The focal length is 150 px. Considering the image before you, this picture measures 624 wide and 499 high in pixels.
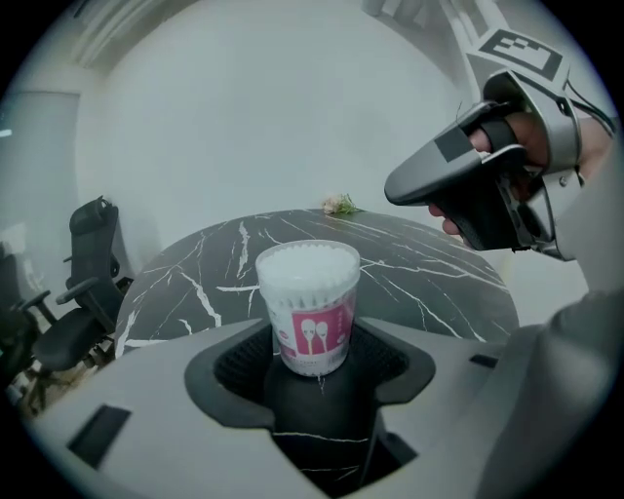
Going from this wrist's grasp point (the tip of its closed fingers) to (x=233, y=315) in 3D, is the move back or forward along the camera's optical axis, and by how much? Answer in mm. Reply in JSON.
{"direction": "forward", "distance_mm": 30}

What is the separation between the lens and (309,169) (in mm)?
679

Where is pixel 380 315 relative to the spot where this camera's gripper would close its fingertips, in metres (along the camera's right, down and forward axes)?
(0.066, 0.019, 0.032)

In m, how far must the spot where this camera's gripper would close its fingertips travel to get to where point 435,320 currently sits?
0.129

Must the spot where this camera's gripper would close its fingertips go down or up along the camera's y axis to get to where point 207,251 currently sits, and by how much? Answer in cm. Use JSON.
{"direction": "up", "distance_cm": 4.5}

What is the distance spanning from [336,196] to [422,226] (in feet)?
1.197

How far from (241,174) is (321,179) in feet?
1.389

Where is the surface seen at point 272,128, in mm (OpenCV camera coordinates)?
(-195, -595, 599)

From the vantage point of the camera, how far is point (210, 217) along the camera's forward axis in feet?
2.596

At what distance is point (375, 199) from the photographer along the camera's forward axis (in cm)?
72.9

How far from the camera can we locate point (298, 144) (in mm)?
633

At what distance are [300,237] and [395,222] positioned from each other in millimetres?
364

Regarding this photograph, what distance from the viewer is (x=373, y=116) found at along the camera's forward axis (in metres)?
0.564

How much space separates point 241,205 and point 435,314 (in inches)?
34.68

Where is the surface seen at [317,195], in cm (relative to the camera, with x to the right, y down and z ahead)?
(2.8, -27.0, 72.8)

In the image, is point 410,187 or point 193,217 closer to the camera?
point 410,187

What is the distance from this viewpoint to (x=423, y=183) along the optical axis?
0.078 m

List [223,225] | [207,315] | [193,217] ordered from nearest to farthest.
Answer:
1. [207,315]
2. [223,225]
3. [193,217]

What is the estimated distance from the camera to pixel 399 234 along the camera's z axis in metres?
0.374

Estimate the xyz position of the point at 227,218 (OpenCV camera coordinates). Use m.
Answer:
(-0.492, -0.172, 0.787)

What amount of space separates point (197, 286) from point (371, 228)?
0.431 meters

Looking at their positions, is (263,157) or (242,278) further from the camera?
(263,157)

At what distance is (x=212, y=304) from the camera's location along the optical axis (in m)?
0.151

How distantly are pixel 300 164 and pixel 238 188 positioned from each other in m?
0.360

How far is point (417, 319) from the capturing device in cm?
12.9

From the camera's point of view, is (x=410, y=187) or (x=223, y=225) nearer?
(x=410, y=187)

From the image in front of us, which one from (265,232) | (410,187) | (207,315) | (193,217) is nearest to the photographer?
(410,187)
